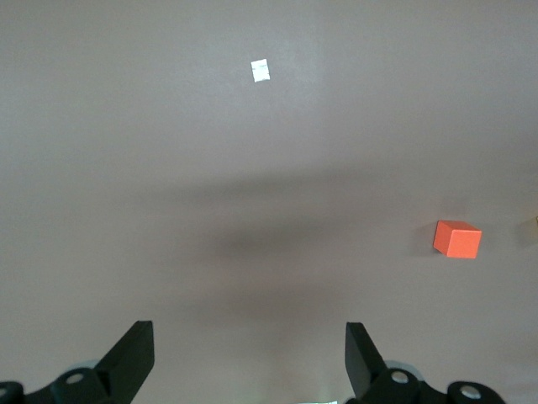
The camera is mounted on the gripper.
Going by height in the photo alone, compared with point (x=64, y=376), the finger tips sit higher.
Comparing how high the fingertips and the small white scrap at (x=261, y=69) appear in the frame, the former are lower.
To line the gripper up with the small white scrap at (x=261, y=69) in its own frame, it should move 0.3 in to the left and 9.4 in up.
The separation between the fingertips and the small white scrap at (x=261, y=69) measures 16.8 in.
